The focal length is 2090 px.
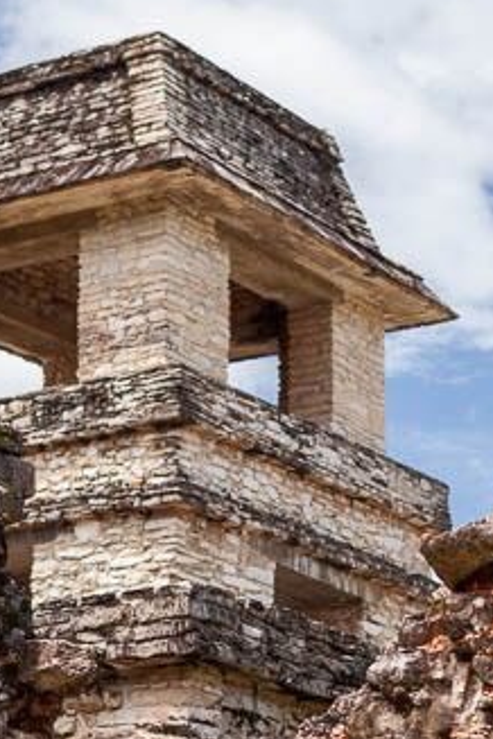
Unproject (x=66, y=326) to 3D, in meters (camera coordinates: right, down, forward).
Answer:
(-1.77, -0.42, 20.67)

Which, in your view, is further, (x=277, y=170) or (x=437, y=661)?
(x=277, y=170)

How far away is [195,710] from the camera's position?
1546 cm

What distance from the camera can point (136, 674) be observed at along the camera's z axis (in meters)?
15.8

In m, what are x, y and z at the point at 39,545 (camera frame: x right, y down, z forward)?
(-1.73, 1.47, 17.35)

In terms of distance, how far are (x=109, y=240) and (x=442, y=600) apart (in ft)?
38.3

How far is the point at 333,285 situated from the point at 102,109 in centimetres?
275

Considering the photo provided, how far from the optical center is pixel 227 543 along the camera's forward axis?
1742 cm

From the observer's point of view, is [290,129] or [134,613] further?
[290,129]

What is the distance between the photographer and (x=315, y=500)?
18.6m

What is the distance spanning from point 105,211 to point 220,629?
4.46 meters

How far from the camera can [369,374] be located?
19964 mm

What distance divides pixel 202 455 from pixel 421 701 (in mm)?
10645

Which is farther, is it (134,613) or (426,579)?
(426,579)

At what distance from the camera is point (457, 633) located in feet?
22.5

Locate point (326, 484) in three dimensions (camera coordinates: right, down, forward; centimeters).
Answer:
(71, 102, 1854)

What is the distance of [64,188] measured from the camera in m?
18.1

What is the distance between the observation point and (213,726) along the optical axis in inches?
612

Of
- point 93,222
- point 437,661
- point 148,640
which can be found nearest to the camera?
point 437,661

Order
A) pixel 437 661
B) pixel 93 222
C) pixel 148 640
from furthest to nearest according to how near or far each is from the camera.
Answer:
pixel 93 222, pixel 148 640, pixel 437 661

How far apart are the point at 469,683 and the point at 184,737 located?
28.8 ft

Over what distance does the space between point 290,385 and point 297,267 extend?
113 centimetres

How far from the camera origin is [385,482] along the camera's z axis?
19.2 meters
